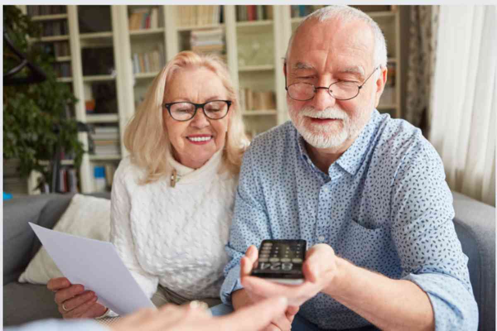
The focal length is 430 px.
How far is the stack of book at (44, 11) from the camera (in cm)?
401.6
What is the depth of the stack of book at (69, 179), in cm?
416.8
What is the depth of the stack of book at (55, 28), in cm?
400.8
